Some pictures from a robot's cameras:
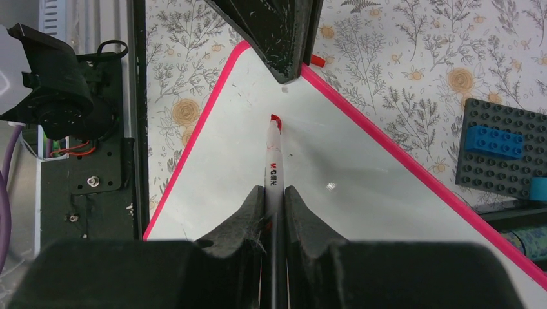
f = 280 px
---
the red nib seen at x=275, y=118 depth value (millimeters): 178
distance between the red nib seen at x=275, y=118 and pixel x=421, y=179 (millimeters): 92
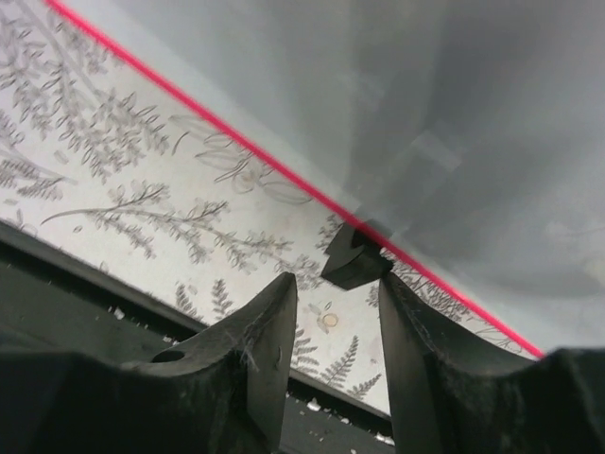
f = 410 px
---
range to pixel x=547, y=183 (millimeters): 157
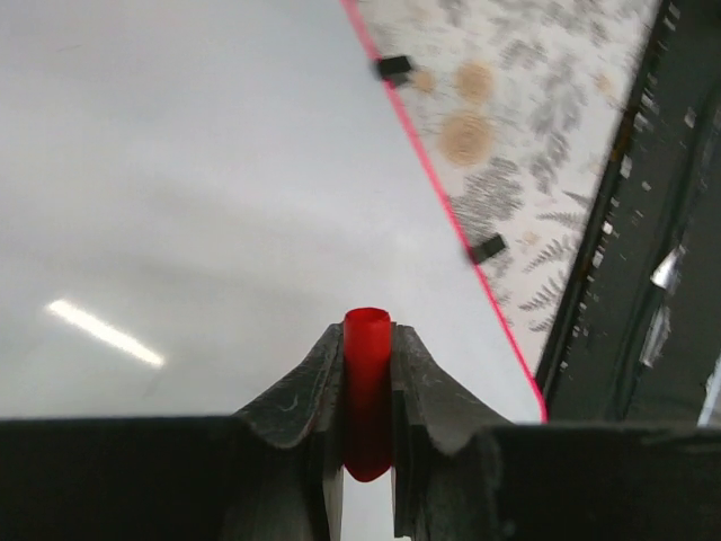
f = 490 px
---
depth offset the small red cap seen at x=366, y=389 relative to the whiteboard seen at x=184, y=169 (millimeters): -130
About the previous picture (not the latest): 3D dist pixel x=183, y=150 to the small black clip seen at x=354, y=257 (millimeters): 82
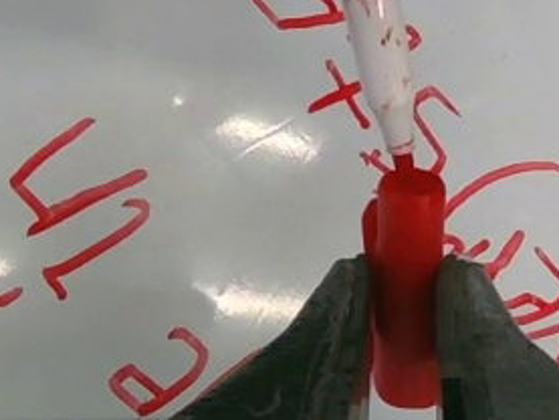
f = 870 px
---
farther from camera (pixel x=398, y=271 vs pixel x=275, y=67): pixel x=275, y=67
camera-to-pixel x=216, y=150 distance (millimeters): 261
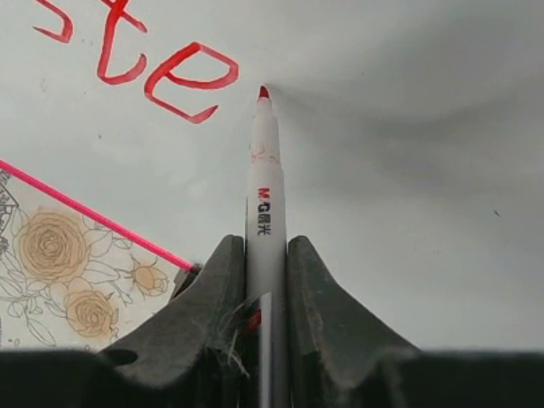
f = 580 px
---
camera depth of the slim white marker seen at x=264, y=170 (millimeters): 156
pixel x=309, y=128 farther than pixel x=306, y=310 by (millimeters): 95
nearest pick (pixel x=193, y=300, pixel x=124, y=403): pixel x=124, y=403
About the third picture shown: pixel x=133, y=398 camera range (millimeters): 198
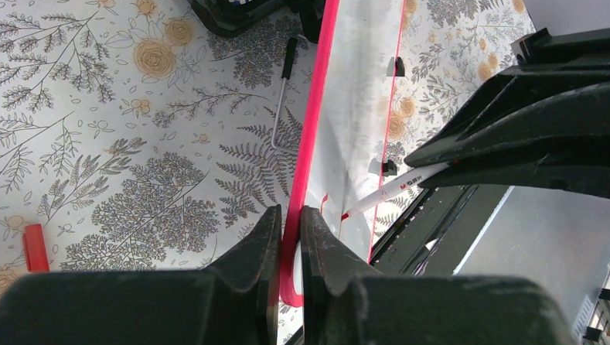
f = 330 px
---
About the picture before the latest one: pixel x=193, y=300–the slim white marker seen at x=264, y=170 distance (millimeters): 62
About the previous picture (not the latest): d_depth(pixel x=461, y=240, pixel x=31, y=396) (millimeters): 168
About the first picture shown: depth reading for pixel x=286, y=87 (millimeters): 168
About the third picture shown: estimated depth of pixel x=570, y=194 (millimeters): 371
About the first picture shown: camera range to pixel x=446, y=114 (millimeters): 402
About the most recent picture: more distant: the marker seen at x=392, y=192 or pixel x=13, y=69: pixel x=13, y=69
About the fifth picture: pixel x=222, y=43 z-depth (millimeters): 179
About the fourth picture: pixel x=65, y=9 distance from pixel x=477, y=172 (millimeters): 135
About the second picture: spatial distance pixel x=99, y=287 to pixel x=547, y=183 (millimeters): 211
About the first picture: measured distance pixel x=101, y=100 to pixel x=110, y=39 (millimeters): 115
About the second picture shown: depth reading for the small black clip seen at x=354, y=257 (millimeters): 160
